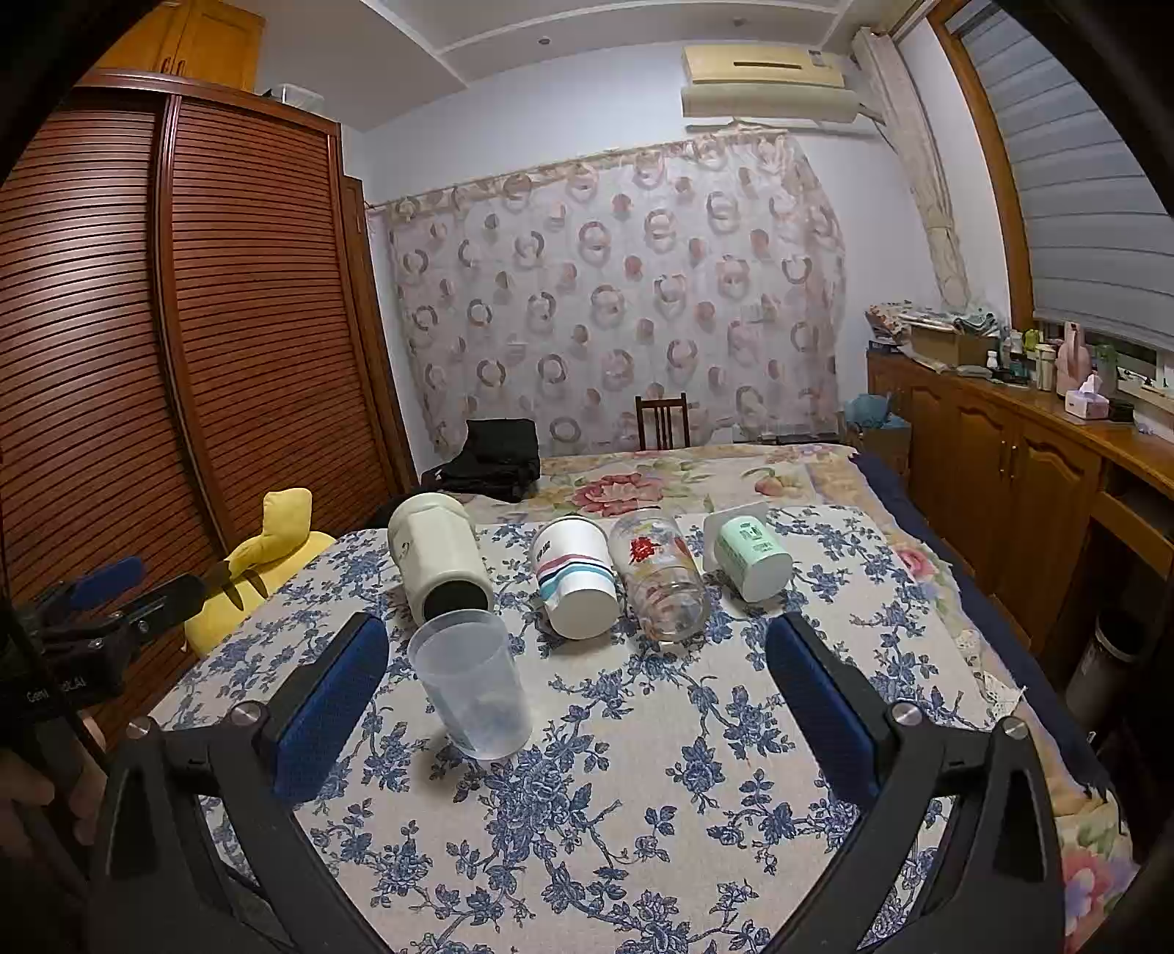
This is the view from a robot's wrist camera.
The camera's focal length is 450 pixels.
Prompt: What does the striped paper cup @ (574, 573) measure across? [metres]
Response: 0.060 m

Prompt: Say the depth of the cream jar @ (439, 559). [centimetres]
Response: 34.4 cm

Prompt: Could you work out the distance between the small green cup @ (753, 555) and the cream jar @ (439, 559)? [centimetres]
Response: 24.2 cm

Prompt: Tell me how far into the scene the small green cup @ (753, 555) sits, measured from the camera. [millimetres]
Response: 320 mm

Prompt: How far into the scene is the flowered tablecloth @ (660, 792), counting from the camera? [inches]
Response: 7.9 in

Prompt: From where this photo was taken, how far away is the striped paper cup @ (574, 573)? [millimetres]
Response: 327 mm

